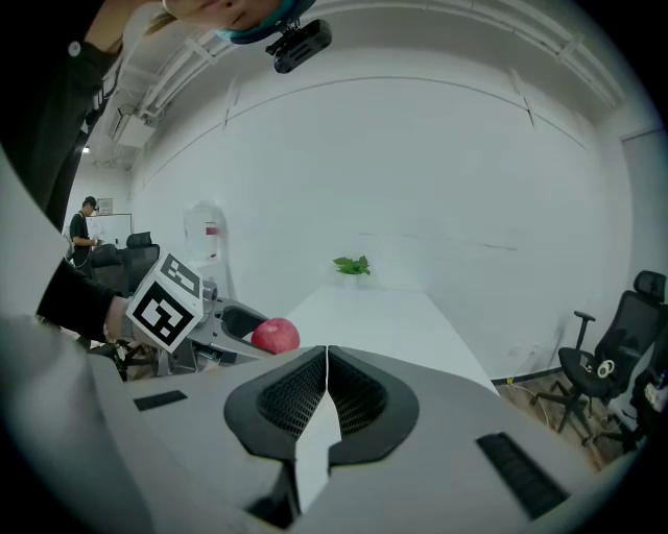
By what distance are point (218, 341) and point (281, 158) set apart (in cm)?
109.1

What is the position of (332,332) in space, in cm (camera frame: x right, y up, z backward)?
(-0.5, -20.1, -46.8)

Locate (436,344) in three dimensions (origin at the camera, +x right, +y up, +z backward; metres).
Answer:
(0.307, -0.231, -0.394)

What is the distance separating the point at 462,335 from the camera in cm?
77.1

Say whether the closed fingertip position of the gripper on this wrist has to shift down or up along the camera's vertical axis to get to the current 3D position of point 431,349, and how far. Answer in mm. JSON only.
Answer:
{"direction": "down", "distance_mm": 181}

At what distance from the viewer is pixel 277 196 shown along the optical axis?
3.052 feet

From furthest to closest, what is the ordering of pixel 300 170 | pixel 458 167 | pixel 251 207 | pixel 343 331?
pixel 251 207, pixel 300 170, pixel 458 167, pixel 343 331

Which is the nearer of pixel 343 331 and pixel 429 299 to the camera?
pixel 343 331

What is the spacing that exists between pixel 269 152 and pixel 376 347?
4.048ft

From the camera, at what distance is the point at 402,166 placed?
0.710m

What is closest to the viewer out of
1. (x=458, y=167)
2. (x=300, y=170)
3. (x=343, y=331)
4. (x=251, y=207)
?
(x=343, y=331)

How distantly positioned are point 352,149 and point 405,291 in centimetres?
84.9

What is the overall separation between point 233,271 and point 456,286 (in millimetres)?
1566

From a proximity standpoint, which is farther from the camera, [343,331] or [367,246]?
[367,246]

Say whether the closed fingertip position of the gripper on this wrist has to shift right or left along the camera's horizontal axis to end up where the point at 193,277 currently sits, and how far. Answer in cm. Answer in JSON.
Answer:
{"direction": "left", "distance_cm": 16.8}

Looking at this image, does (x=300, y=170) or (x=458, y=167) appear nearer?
(x=458, y=167)

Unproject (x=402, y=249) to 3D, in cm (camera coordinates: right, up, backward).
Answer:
(36.5, 9.4, -80.0)

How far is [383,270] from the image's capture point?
85.0 centimetres

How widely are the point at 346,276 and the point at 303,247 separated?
0.333 m

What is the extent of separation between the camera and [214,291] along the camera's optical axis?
0.586 feet

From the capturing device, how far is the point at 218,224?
42.65 inches

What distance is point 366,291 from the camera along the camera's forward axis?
0.831 metres

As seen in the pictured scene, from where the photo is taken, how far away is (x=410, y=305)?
669 millimetres

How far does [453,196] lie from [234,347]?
1.012 m

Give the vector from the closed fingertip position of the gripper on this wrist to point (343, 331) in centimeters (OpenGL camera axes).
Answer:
(3.8, -14.9, -37.0)

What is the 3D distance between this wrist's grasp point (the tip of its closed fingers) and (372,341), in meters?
0.379

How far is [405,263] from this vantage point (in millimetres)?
809
